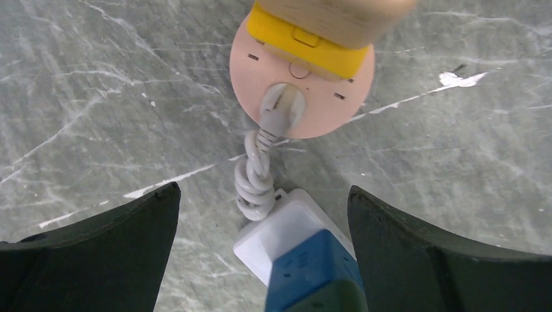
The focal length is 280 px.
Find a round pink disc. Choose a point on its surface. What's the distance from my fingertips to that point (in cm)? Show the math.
Where the fingertips would meet: pixel (263, 190), depth ≈ 14.9 cm
Round pink disc: pixel (259, 71), depth ≈ 19.8 cm
Forward = object depth − fingertip depth = 19.8 − 14.9 = 4.9 cm
Right of the fingertips ≈ -0.5 cm
Down from the fingertips ≈ -7.9 cm
Straight-line distance = √(forward² + right² + down²) = √(4.9² + (-0.5)² + (-7.9)²) = 9.3 cm
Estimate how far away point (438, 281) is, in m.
0.065
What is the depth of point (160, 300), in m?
0.305
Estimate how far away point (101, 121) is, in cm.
25.5
